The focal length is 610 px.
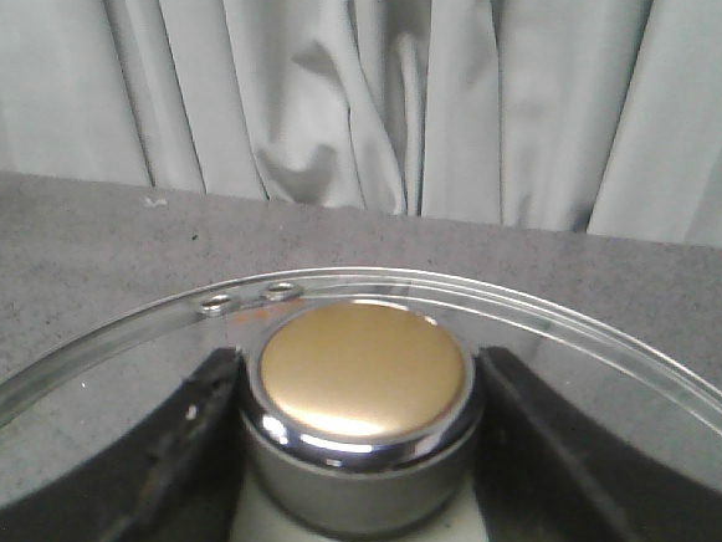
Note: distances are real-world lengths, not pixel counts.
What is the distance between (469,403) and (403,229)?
1.601ft

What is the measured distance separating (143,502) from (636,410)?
0.654 feet

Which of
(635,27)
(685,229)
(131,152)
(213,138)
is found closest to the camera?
(635,27)

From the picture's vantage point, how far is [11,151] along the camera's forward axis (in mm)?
686

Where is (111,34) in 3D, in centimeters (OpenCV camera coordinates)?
(-23.7, -22.5, 57.7)

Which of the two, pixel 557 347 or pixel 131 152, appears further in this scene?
pixel 131 152

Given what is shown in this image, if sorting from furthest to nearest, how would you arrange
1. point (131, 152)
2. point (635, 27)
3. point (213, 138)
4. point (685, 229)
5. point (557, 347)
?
point (131, 152) → point (213, 138) → point (685, 229) → point (635, 27) → point (557, 347)

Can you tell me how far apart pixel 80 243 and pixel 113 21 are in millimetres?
210

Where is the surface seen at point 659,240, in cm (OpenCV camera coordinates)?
(27.1, -2.8, 56.2)

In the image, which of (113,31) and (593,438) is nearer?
(593,438)

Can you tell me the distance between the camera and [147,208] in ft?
2.04

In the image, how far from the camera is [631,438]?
21.4 cm

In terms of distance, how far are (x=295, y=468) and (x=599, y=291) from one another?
45.4cm

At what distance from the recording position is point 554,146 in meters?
0.55

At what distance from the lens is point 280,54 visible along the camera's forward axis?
56.4 cm

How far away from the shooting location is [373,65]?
54.2 cm

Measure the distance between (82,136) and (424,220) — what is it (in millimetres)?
372

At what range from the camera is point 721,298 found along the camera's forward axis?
0.49m

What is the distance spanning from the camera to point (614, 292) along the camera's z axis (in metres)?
0.50

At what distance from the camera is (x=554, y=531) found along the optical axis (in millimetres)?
81

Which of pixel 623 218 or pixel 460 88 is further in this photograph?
pixel 623 218

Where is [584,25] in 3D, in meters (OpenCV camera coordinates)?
(0.176, -0.193, 0.479)

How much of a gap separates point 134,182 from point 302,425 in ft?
2.07
